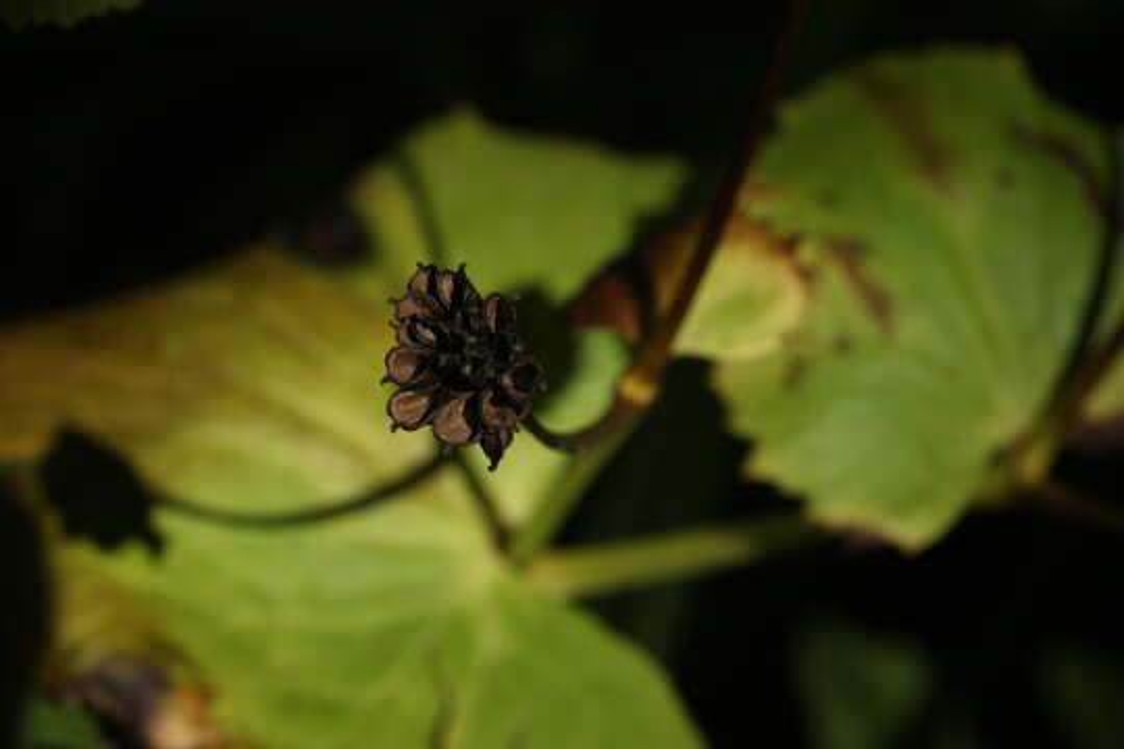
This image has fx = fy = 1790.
<question>When you look at this picture and think about how far things are from the camera, which would you say is nearer, the dark brown seed capsule or the thin stalk seen at x=667, y=556?</question>
<answer>the dark brown seed capsule</answer>
<question>Looking at this photo, what's the depth of the surface at x=234, y=396? Round it. Spell it out.</question>
<answer>fifteen centimetres</answer>
<question>The green leaf seen at x=916, y=283 is less than 31 centimetres from camera, true? Reply YES or NO.</question>
<answer>YES</answer>
<question>What is the true 3D distance from the thin stalk seen at x=667, y=556 to the dark brown seed capsule seen at x=458, y=363? Round it. Spell it out.</question>
<answer>five centimetres</answer>
<question>Report the depth value at the surface at x=896, y=277. Round it. Spell it out.</question>
<answer>fifteen centimetres</answer>
<question>I'd like the distance from the camera to the surface at x=300, y=610. Round it. Spell it out.</question>
<answer>fourteen centimetres</answer>
<question>What's the depth to the surface at x=348, y=367? Round it. Spell it out.</question>
<answer>sixteen centimetres</answer>
